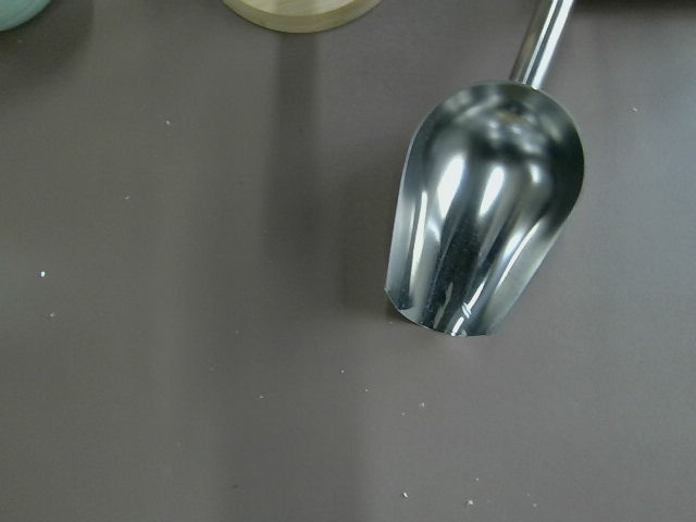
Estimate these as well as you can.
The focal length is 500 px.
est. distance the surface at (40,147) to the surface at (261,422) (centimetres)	24.0
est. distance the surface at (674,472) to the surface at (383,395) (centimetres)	17.9
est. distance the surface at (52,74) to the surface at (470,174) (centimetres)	29.2
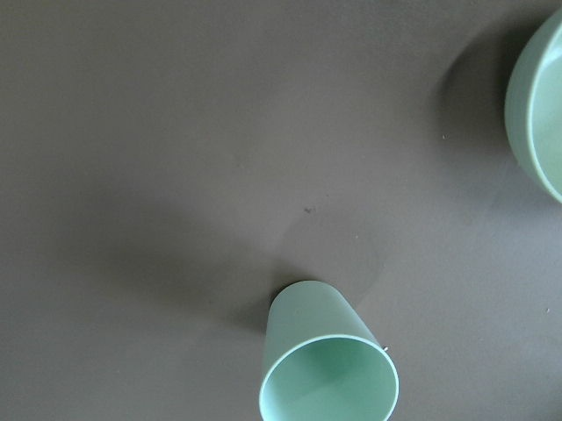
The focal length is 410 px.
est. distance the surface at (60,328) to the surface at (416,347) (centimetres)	26.3
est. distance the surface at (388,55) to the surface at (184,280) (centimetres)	19.8
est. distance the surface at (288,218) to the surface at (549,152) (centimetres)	18.1
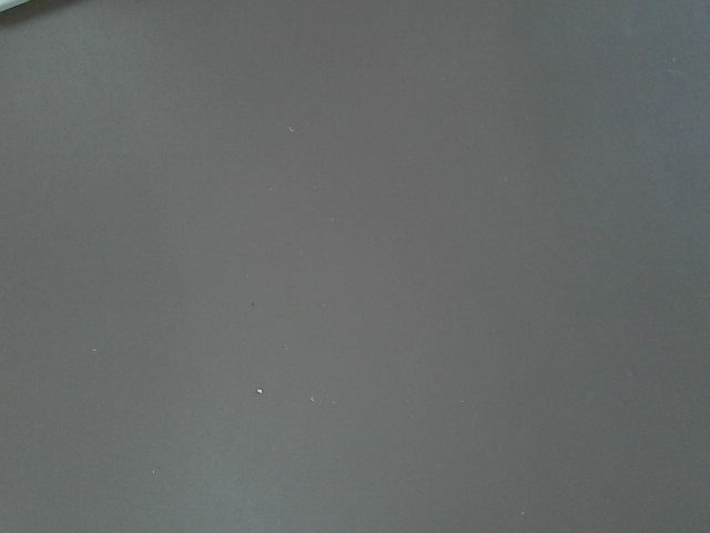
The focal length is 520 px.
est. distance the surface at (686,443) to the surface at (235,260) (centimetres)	31.9
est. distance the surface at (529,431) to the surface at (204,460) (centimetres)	22.7
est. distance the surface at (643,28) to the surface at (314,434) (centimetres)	33.8
